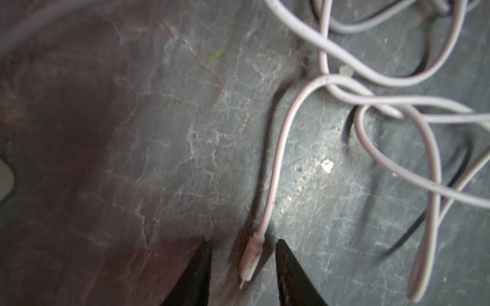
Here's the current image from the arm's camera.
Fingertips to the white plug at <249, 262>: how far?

From the fingertips, the distance to the white plug at <249, 262> comes to 7 mm.

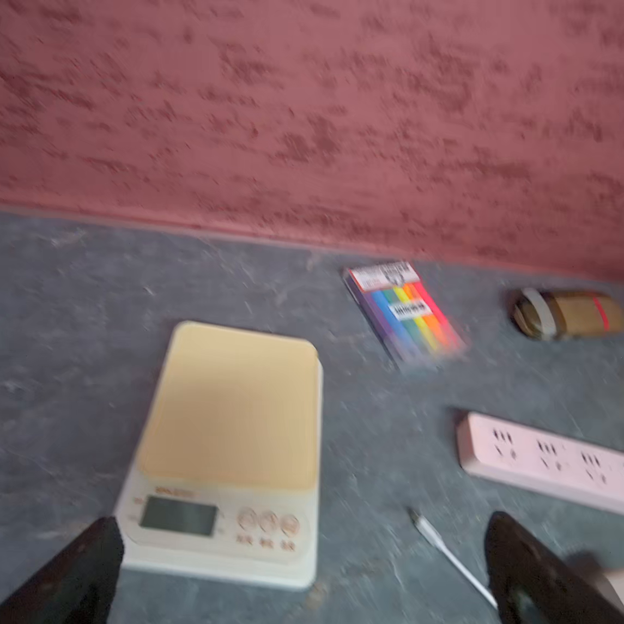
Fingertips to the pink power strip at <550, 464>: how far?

From the fingertips, the distance to the pink power strip at <550, 464> comes to 321 mm.

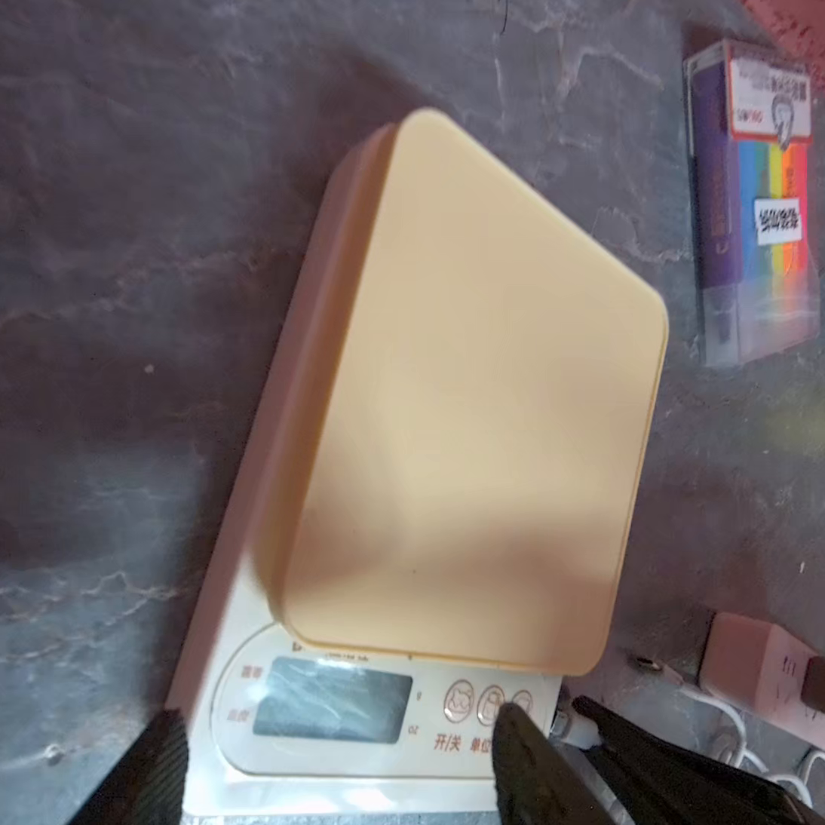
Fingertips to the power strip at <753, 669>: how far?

From the fingertips, the distance to the power strip at <753, 669> comes to 267 mm.

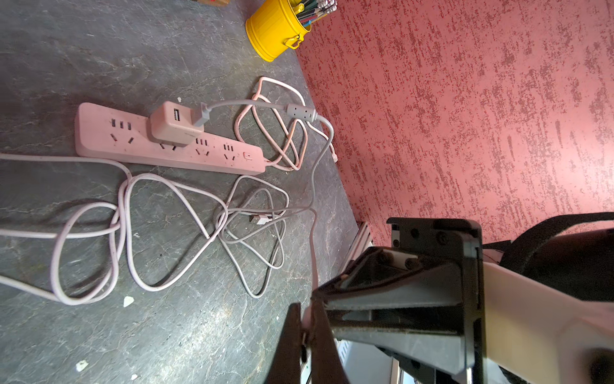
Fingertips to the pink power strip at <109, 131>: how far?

From the fingertips, the distance to the pink power strip at <109, 131> comes to 242 mm.

